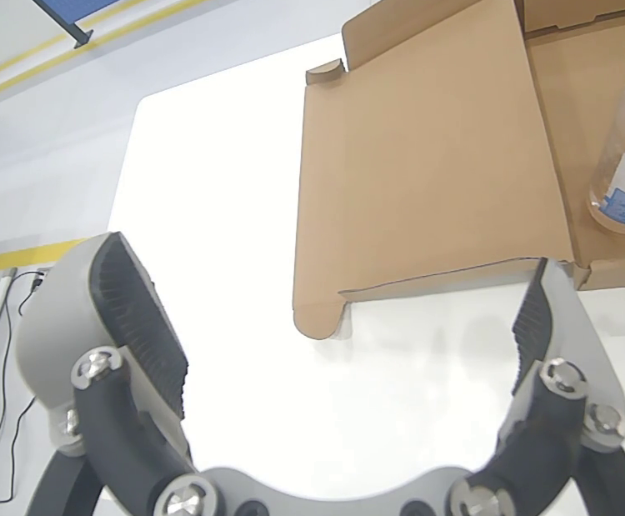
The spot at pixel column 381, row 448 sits 358 millimetres from the camera.
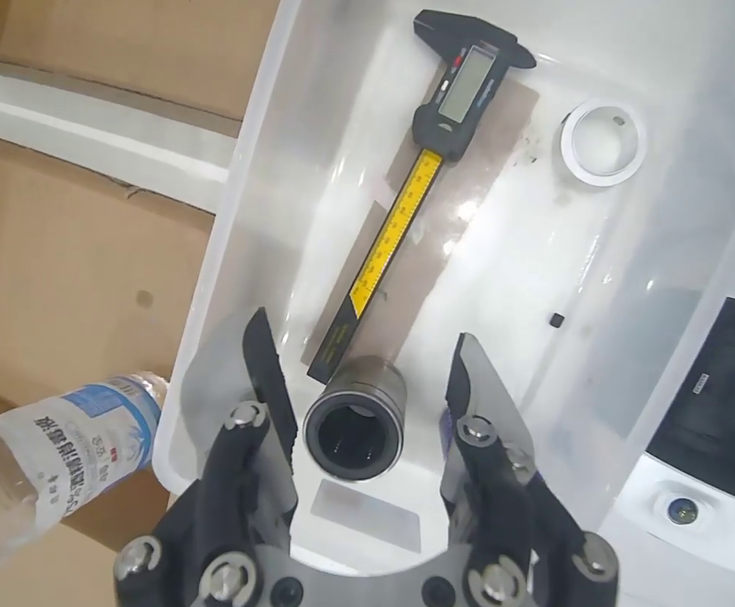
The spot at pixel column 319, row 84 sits 184 millimetres from the camera.
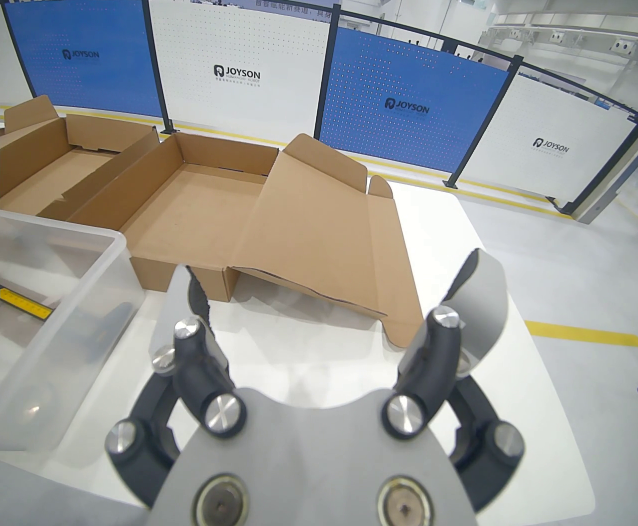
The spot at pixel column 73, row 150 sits 467 millimetres from the camera.
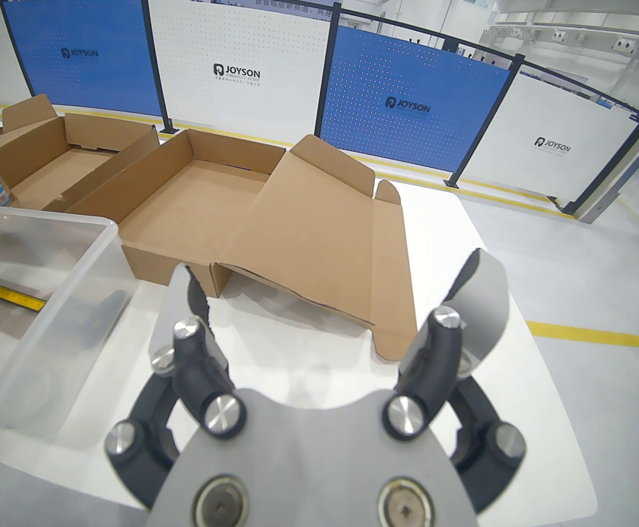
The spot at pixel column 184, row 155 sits 479 millimetres from the camera.
